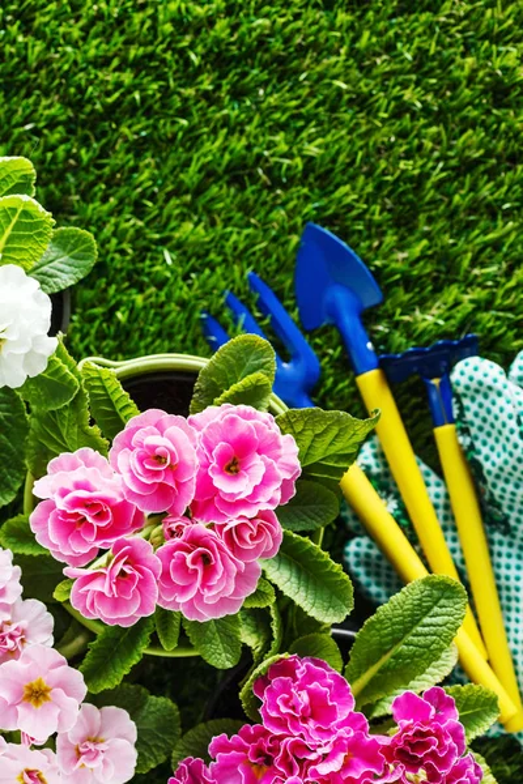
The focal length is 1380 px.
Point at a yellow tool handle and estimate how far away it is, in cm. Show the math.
Pixel: (411, 481)
Opposite edges: (369, 371), (484, 656)
Apparent span = sqrt((484 - 369)**2 + (656 - 371)**2) = 307 px
True span ~ 16.2 cm
Distance = focal length * true span / apparent span = 1380 * 16.2 / 307 = 72.8 cm
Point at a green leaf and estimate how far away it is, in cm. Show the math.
Pixel: (405, 637)
Opposite edges: (353, 693), (456, 582)
Apparent span = sqrt((456 - 353)**2 + (693 - 582)**2) = 151 px
True span ~ 6.1 cm
Distance = focal length * true span / apparent span = 1380 * 6.1 / 151 = 55.7 cm
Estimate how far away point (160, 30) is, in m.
0.78
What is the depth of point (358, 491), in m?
0.71
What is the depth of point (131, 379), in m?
0.61
